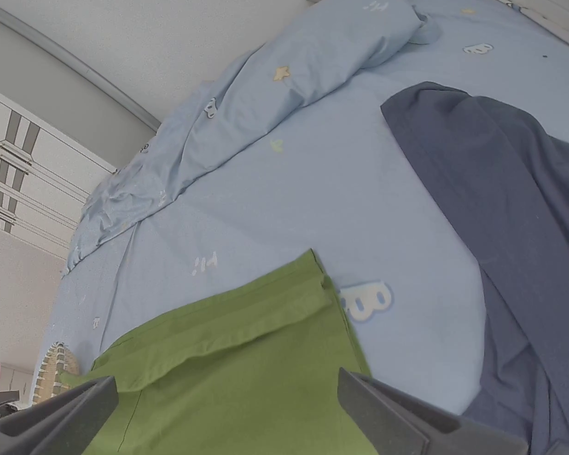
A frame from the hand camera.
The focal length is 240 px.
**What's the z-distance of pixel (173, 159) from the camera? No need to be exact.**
Approximately 51 cm.

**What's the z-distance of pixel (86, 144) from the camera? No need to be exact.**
Approximately 92 cm.

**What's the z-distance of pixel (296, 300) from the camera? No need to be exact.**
Approximately 22 cm.

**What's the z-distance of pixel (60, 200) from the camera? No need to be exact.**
Approximately 114 cm.

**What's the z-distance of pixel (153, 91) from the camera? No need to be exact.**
Approximately 123 cm.

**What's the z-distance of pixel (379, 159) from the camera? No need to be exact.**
Approximately 28 cm.

